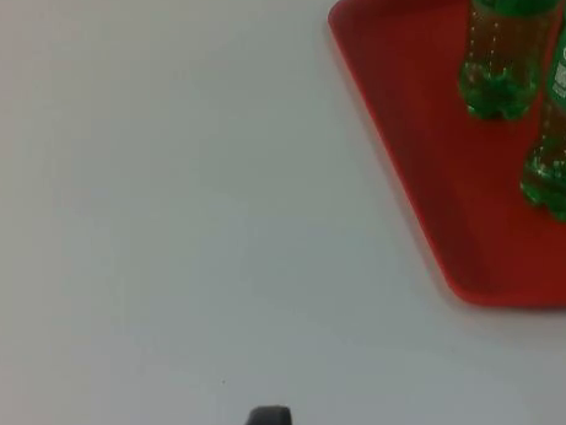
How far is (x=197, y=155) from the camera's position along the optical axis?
580 mm

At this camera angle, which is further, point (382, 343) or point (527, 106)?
point (527, 106)

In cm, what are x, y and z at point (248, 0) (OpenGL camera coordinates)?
(-3.2, 19.8, -72.3)

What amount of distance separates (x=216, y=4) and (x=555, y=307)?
0.429 metres

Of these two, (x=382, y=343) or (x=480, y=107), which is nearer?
(x=382, y=343)

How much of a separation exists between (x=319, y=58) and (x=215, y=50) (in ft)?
0.303

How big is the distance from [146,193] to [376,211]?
168 millimetres

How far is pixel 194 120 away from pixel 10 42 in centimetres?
20.8

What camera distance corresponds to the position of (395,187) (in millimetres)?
544

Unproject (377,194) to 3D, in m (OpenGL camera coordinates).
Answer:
(0.068, 0.013, -0.540)

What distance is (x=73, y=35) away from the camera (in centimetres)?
69.9

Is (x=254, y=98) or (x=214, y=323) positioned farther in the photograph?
(x=254, y=98)

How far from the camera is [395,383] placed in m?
0.434

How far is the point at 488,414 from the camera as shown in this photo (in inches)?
16.41

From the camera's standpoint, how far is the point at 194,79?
2.116 ft

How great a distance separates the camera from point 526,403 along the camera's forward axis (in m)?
0.420

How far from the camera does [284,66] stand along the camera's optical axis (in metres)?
0.650
